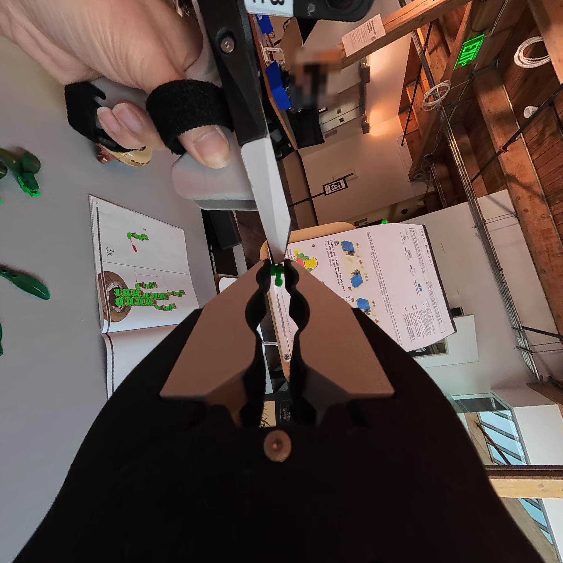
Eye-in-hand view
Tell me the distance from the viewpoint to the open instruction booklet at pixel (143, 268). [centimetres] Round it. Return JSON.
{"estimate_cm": 38}
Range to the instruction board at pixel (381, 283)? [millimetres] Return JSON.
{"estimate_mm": 518}
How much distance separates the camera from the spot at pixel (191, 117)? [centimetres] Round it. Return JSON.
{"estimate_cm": 11}
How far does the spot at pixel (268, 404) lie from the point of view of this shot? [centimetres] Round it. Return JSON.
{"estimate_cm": 43}
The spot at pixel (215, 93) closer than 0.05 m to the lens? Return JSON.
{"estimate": false}
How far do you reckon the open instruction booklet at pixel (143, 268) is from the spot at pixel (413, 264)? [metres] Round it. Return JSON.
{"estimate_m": 0.56}
